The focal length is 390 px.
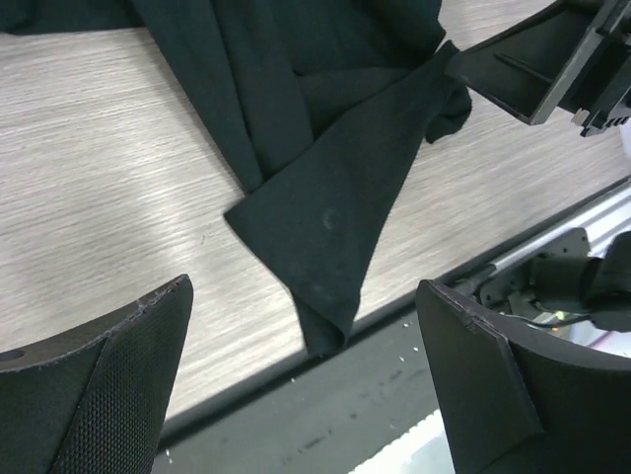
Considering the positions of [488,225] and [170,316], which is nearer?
[170,316]

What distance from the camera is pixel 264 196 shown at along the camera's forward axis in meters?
0.30

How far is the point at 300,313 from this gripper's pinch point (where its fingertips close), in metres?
0.18

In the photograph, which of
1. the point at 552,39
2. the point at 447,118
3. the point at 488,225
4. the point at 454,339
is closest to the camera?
the point at 454,339

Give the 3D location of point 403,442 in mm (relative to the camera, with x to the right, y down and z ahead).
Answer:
(85, 197, 373)

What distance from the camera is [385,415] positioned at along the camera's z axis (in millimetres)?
363

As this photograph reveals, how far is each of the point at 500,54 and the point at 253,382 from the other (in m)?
0.29

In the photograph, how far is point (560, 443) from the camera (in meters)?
0.07

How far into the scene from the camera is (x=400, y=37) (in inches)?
13.58

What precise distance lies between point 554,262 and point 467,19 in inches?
11.03

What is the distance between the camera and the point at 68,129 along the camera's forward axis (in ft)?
0.85

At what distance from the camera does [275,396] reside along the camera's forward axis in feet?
1.05

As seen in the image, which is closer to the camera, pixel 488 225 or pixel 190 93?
pixel 190 93

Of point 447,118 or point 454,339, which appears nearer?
point 454,339

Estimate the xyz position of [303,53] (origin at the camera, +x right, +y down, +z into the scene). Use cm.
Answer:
(-1.1, -15.8, 33.0)

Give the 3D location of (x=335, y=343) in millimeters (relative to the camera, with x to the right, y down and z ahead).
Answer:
(17, 91, 338)

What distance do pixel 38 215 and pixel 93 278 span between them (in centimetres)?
5.3

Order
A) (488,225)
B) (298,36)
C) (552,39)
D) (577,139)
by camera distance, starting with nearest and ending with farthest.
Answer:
(552,39)
(298,36)
(488,225)
(577,139)

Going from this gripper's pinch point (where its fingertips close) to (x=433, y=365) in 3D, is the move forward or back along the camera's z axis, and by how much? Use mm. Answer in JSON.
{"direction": "back", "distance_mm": 19}

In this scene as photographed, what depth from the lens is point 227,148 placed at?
11.17 inches

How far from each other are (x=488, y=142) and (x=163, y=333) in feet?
1.36

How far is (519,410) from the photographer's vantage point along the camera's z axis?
0.256ft

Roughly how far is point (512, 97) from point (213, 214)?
0.22 metres

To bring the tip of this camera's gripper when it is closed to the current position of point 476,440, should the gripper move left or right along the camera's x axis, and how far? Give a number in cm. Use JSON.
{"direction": "right", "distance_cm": 4.4}

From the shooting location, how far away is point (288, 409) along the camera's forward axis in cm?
32.2

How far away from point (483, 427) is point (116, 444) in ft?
0.29

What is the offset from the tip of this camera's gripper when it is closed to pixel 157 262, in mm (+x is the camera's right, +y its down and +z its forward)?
(-113, -1, 134)
